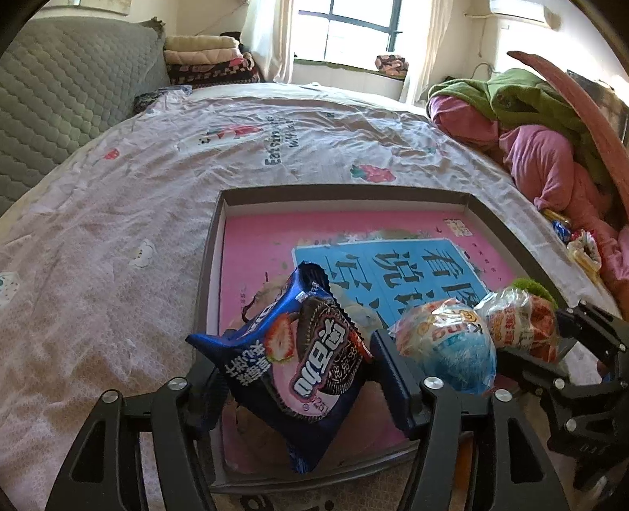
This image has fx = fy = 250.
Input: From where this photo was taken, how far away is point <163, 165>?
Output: About 0.293 meters
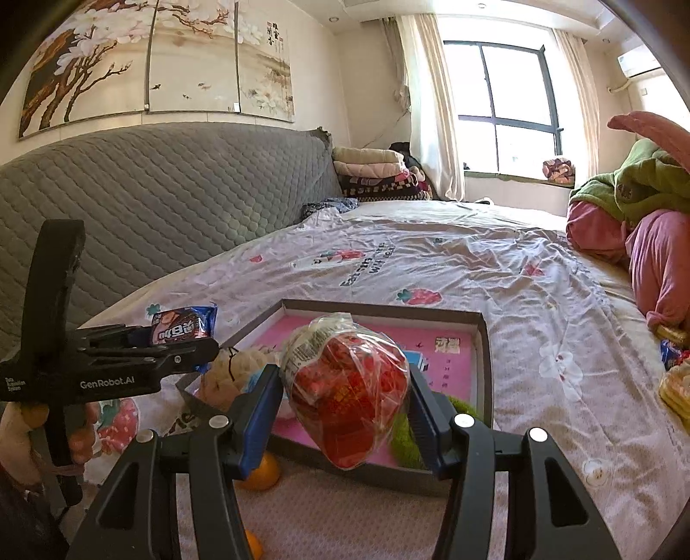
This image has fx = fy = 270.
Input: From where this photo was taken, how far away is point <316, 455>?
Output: About 0.169 meters
